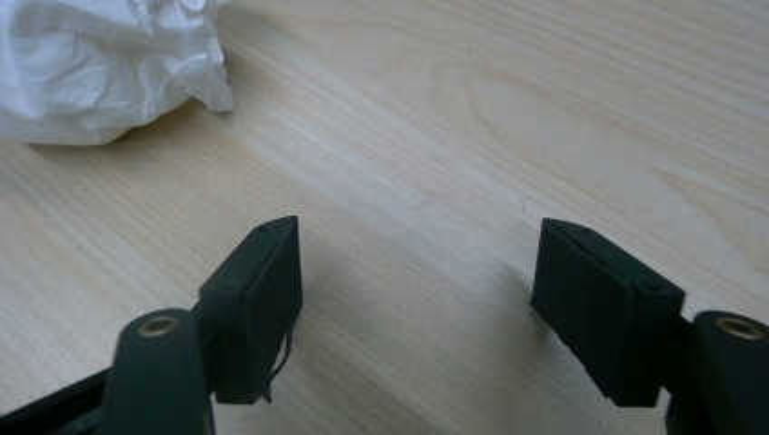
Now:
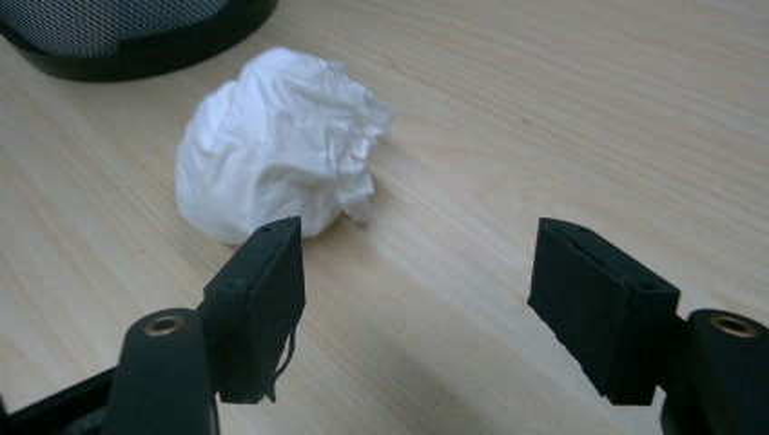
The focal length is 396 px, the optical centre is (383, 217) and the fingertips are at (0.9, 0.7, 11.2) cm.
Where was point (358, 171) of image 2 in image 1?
[192, 28]
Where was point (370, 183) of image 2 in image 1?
[219, 51]
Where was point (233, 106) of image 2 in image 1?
out of view
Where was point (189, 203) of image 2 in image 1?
out of view
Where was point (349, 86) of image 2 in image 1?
out of view
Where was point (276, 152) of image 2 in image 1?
out of view
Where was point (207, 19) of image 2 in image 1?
out of view
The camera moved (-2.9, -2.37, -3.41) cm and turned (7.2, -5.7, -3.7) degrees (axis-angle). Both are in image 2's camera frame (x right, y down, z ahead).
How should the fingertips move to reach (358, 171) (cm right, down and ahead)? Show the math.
Match in image 1: (192, 28)
Lens distortion: small
Corrected for the turn = (192, 28) rotated by (-7.2, 5.7, 3.7) degrees = (256, 82)
Shift in x = 256 - 358 = -102 px
Pixels from centre = 256 - 383 = -127 px
Depth = (focal length × move right - pixels from centre × move ahead) / shift = (396 × (-2.9) - (-127) × (-3.41)) / (-102) = (-1148.4 - 433.07) / (-102) = -1581.47 / (-102) = 15.5 cm
Right of the camera = (x - centre x) × depth / focal length = (358 - 383) × 15.5 / 396 = -1.0 cm
Down from the camera = (y - centre y) × depth / focal length = (171 - 217) × 15.5 / 396 = -1.8 cm
Offset = (right, down, depth) - fingertips = (-1.0, -1.8, 15.5) - (0.9, 0.7, 11.2) = (-1.9, -2.5, 4.3) cm
Would the fingertips close on that exact spot? no
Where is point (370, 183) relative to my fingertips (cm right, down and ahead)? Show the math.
Match in image 1: (219, 51)
Lens distortion: small
Corrected for the turn = (219, 51) rotated by (-7.2, 5.7, 3.7) degrees = (278, 103)
Shift in x = 278 - 370 = -92 px
Pixels from centre = 278 - 383 = -105 px
Depth = (focal length × move right - pixels from centre × move ahead) / shift = (396 × (-2.9) - (-105) × (-3.41)) / (-92) = (-1148.4 - 358.05) / (-92) = -1506.45 / (-92) = 16.4 cm
Right of the camera = (x - centre x) × depth / focal length = (370 - 383) × 16.4 / 396 = -0.5 cm
Down from the camera = (y - centre y) × depth / focal length = (183 - 217) × 16.4 / 396 = -1.4 cm
Offset = (right, down, depth) - fingertips = (-0.5, -1.4, 16.4) - (0.9, 0.7, 11.2) = (-1.4, -2.1, 5.2) cm
Would the fingertips close on that exact spot? no
